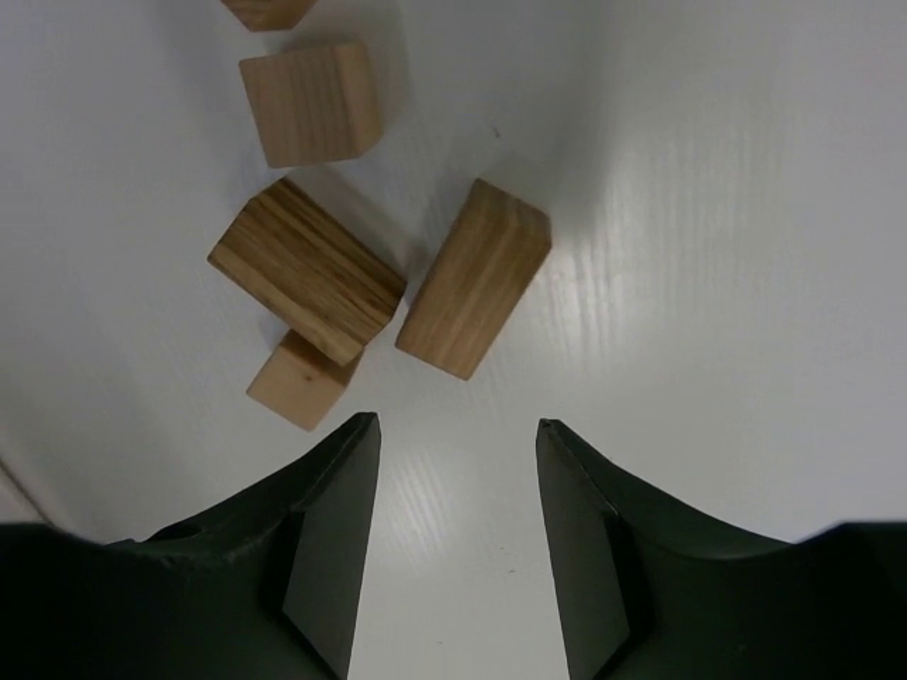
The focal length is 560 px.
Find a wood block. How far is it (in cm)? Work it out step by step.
Position in the image: (492, 254)
Edge pixels: (435, 365), (519, 201)
Size in pixels = sqrt((519 - 435)^2 + (365 - 201)^2) = 184 px
Real size ≈ 6.3 cm
Distance = focal length * real size / size in pixels = 560 * 6.3 / 184 = 19.2 cm
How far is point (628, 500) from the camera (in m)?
0.086
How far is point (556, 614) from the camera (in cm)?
31.3
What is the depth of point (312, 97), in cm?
15.7
